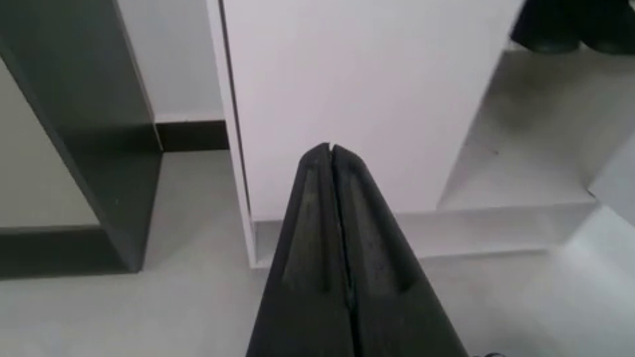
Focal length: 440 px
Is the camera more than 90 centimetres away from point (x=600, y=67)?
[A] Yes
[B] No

B

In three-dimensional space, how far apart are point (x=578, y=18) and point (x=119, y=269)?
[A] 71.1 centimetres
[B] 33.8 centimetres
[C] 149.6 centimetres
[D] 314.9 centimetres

A

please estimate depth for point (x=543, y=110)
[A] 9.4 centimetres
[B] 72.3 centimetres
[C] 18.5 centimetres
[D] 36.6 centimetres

B

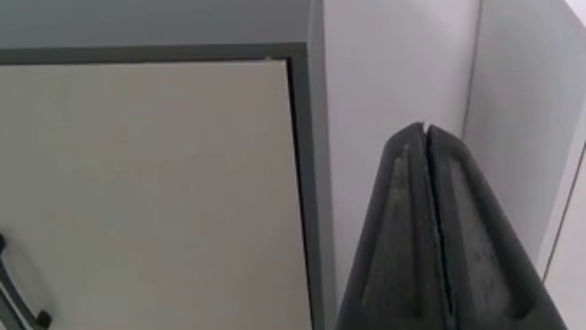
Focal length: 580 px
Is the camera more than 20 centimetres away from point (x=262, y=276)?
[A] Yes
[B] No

A

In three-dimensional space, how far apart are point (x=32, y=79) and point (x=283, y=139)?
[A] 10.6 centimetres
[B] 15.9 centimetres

B

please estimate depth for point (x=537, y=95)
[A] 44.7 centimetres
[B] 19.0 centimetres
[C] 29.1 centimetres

A

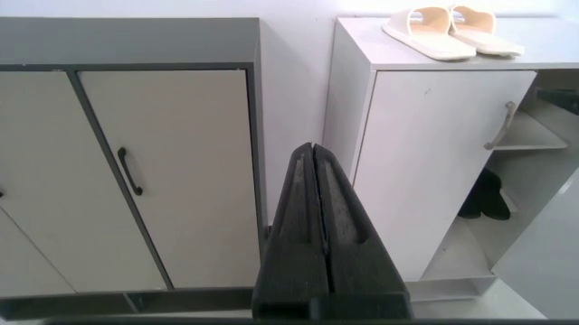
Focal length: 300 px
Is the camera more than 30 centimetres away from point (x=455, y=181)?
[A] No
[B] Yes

B

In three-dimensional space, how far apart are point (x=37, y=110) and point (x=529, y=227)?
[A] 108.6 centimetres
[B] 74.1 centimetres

A

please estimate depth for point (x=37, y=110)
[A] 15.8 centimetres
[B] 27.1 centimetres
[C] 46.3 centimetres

C

